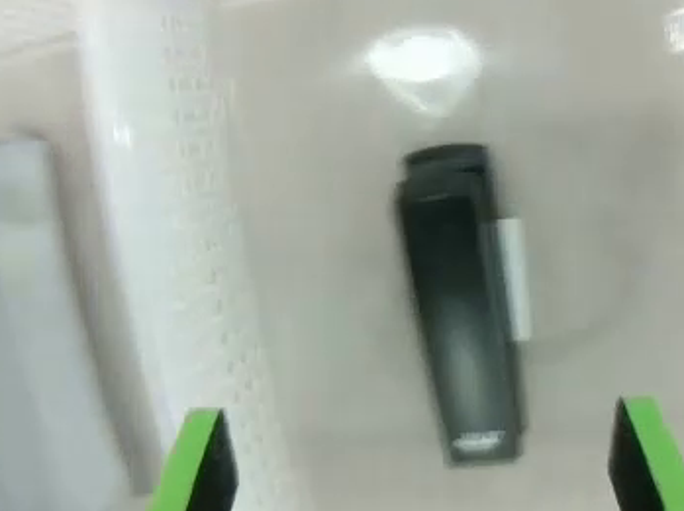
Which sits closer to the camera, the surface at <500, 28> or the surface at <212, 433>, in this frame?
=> the surface at <212, 433>
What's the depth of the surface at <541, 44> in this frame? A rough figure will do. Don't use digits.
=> twenty-five centimetres
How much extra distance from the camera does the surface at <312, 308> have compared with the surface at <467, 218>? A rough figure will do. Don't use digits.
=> eight centimetres
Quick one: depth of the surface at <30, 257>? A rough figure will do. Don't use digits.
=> thirty-one centimetres
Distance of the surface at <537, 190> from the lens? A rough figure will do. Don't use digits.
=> twenty-six centimetres
